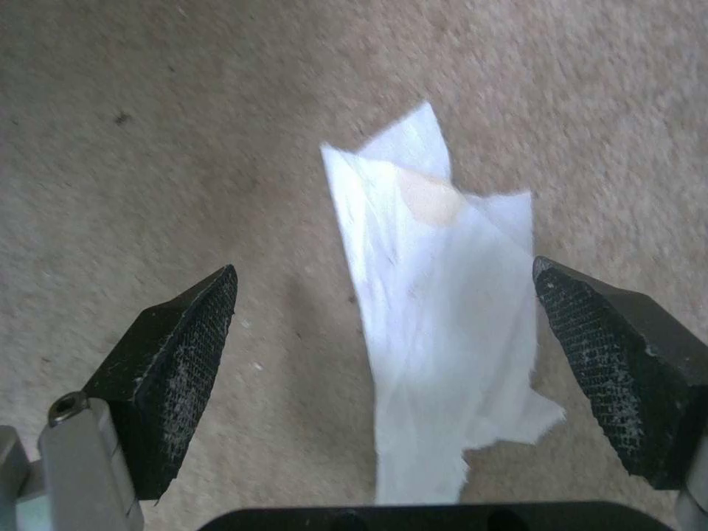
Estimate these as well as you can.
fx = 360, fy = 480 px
The real-world distance between the spot at pixel 322,443 and the spot at pixel 536,230 is approximately 11.4 cm.
The spot at pixel 636,223 sits 14.8 cm from the camera.
From where the picture was taken, the spot at pixel 413,71 is about 15.9 cm away.
The z-distance from the camera to the spot at pixel 219,439 is 15.7 cm.
The spot at pixel 536,230 is at a depth of 15.1 cm.
The depth at the spot at pixel 18,93 is 16.7 cm.
